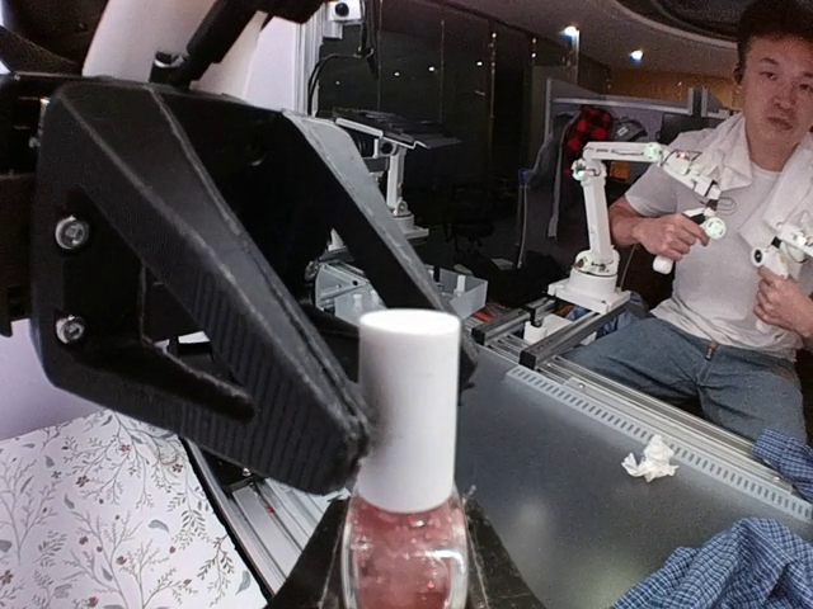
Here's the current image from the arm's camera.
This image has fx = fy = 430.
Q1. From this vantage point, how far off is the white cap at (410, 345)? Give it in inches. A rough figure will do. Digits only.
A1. 2

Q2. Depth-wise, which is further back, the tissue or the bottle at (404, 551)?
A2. tissue

